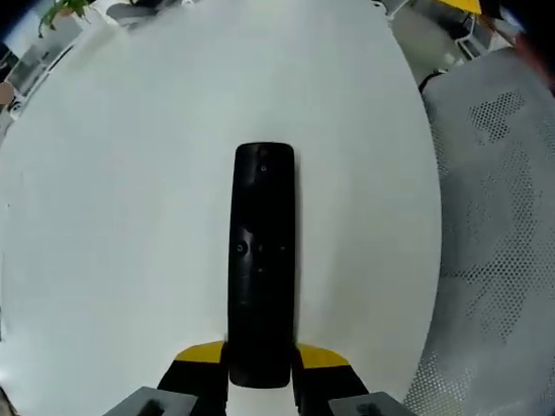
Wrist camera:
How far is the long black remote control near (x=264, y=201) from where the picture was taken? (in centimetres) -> 10.9 centimetres
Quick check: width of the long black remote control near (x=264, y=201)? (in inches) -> 1.3 inches
